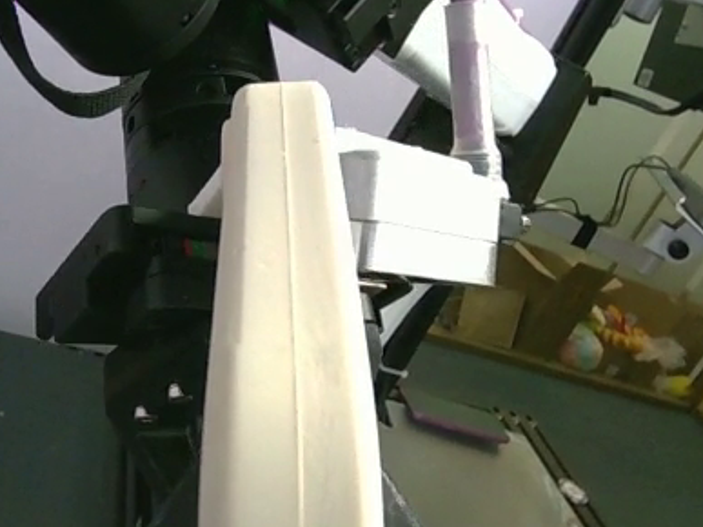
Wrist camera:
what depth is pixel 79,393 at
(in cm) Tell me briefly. Roughly 67.4 cm from the viewpoint.
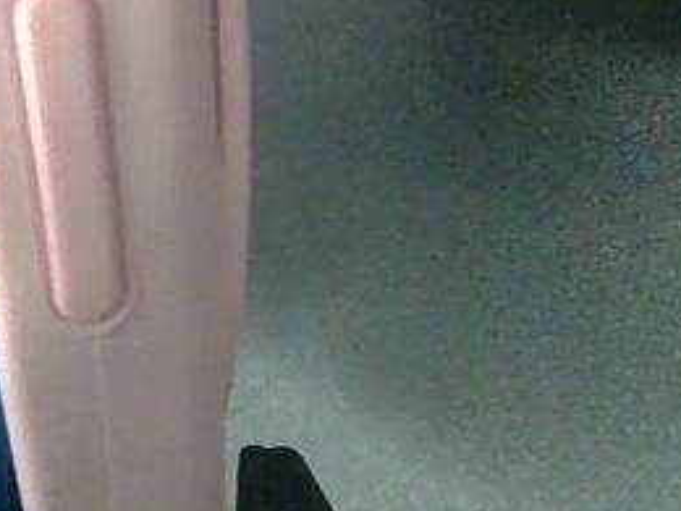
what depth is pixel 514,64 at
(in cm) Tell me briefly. Roughly 12.1 cm from the viewpoint.
